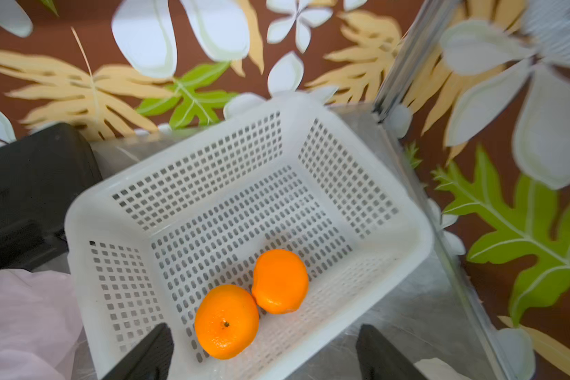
**Is the white perforated basket at (205,169) within a radius of 13 centimetres around the gripper fingertips?
1. Yes
2. No**
2

